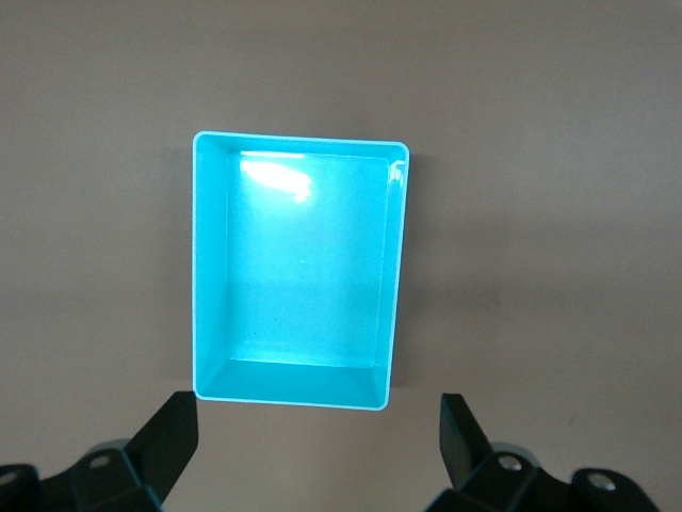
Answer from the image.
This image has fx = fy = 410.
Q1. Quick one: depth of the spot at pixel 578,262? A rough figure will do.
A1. 58 cm.

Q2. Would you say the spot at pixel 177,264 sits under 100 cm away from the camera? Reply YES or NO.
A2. YES.

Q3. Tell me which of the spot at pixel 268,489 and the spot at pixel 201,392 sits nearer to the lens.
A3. The spot at pixel 201,392.

